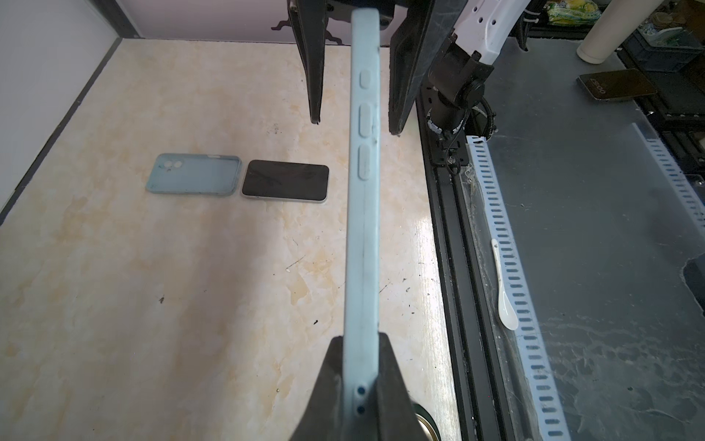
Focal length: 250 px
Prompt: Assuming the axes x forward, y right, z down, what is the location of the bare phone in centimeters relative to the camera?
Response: (43.4, -12.4, -4.4)

